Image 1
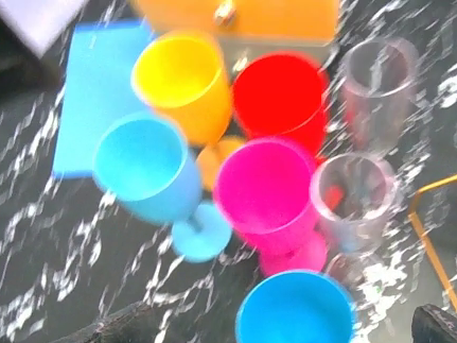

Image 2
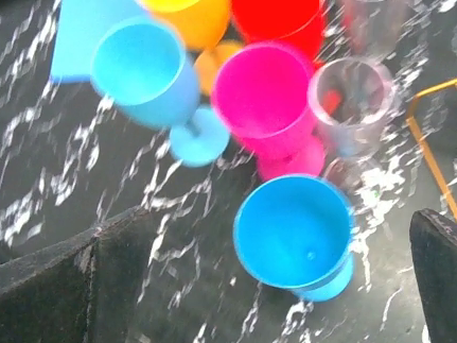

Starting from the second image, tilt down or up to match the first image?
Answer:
up
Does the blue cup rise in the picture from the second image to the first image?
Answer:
no
